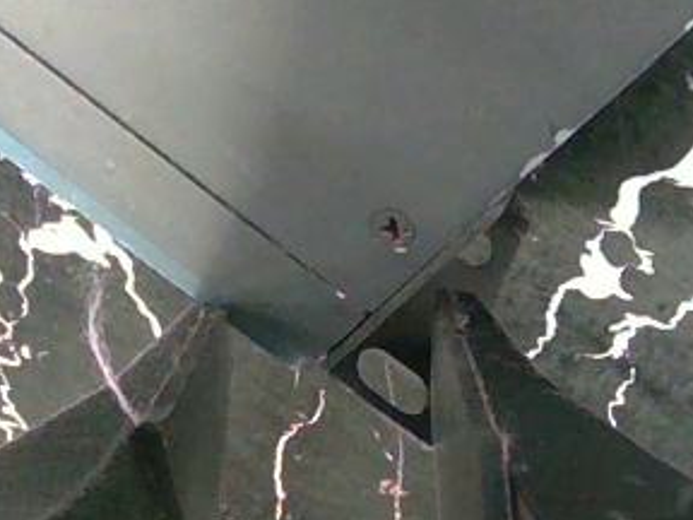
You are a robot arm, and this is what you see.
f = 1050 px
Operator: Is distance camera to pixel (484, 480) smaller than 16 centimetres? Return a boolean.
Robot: True
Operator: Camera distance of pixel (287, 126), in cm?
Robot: Close to 13.1 centimetres.
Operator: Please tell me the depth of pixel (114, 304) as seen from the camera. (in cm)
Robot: Approximately 22.7 centimetres.
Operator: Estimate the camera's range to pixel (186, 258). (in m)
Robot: Approximately 0.141 metres.
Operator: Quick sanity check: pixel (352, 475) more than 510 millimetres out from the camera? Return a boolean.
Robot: False
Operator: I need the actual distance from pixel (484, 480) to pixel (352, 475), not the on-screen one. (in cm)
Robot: Roughly 14.9 centimetres in a straight line.
